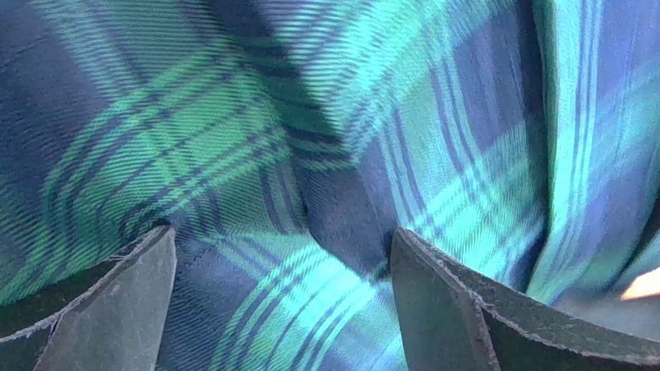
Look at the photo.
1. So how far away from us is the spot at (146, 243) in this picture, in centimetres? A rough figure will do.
12
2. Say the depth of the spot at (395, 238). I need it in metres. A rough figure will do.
0.14
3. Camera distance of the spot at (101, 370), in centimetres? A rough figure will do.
9
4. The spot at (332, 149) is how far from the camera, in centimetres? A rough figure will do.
13
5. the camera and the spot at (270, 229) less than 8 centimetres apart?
No
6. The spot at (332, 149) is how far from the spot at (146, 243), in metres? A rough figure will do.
0.06
